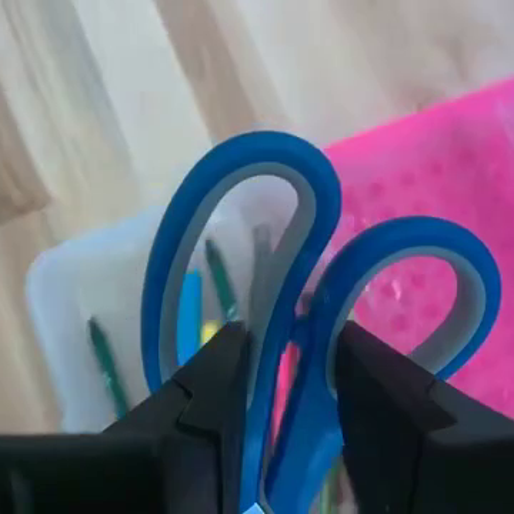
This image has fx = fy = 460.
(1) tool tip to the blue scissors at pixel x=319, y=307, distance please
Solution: 1.7 centimetres.
